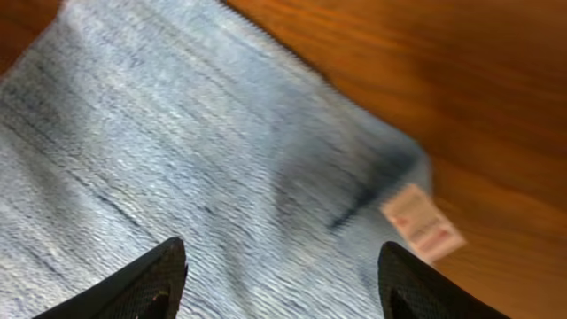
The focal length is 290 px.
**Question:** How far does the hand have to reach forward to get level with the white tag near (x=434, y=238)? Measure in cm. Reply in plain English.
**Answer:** Along the tool axis, the white tag near (x=434, y=238) sits beyond the tool tip by 5.6 centimetres.

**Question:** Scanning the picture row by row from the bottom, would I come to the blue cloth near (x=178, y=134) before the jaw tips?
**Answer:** Nope.

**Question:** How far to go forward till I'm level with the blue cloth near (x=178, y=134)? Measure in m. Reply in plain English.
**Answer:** Depth-wise, along the approach, the blue cloth near (x=178, y=134) lies in front of the fingers by 0.087 metres.

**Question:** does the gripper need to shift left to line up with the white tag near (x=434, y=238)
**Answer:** nope

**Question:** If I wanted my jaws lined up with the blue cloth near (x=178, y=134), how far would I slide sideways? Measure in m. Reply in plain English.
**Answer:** The lateral offset of the blue cloth near (x=178, y=134) from the gripper fingertips is 0.060 metres to the left.

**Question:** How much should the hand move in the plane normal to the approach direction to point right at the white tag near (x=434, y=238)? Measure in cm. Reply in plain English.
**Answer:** The sideways and vertical offset from the gripper's axis to the white tag near (x=434, y=238) is 8.6 centimetres to the right and 3.7 centimetres down.

